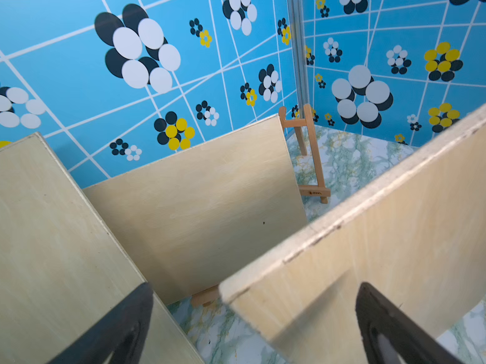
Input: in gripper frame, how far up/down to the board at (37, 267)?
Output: 6.5 inches down.
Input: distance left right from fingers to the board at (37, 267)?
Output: 12.4 inches to the left.
